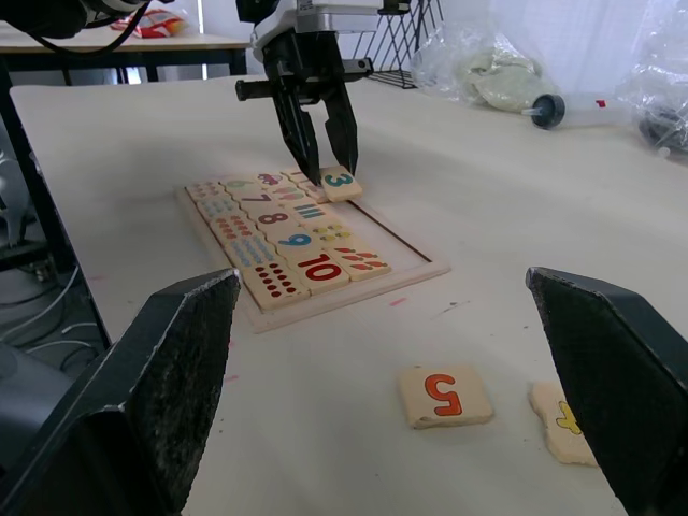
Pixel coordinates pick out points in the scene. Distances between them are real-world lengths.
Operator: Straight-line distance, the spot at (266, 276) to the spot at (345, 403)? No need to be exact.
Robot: Looks like 10 centimeters.
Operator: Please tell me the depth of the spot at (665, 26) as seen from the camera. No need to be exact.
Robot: Roughly 52 centimeters from the viewpoint.
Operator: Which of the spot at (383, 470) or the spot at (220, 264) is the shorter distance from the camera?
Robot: Should be the spot at (383, 470).
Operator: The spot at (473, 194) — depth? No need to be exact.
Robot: 36 centimeters or so.
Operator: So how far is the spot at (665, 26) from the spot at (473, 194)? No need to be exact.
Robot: 41 centimeters
